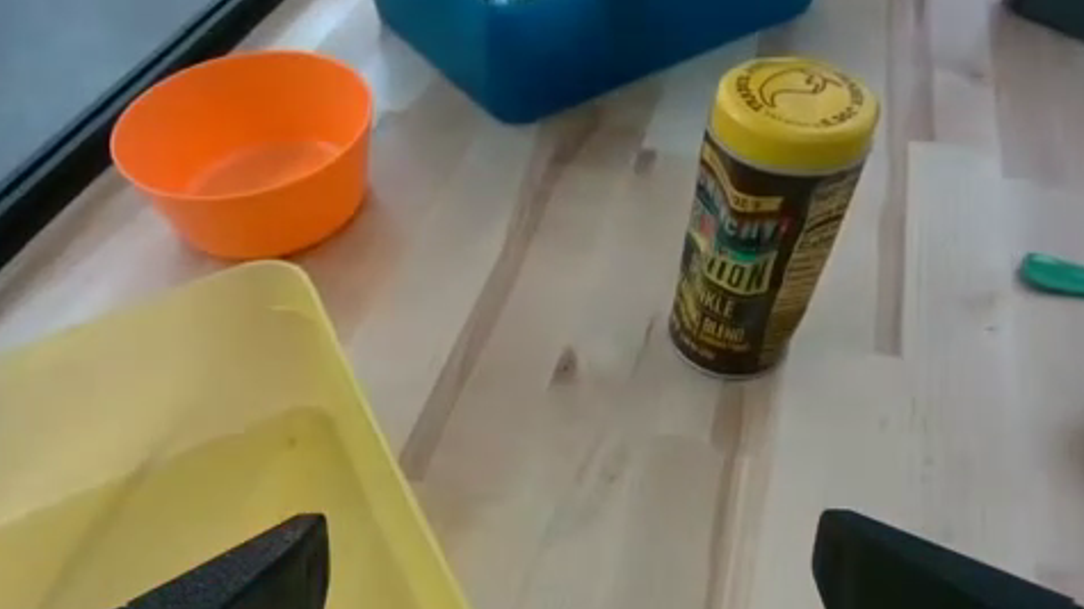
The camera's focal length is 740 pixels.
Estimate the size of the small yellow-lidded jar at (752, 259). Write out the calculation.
Real span ≈ 11.3 cm
Edge pixels: (720, 375), (810, 59)
Span in the image = √((810 − 720)² + (375 − 59)²) = 329 px
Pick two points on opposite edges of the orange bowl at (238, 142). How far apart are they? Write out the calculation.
Real span ≈ 11.1 cm
Edge pixels: (118, 165), (366, 147)
Span in the image = √((366 − 118)² + (165 − 147)²) = 249 px
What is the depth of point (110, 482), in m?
0.277
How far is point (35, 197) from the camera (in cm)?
36.1
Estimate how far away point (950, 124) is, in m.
0.386
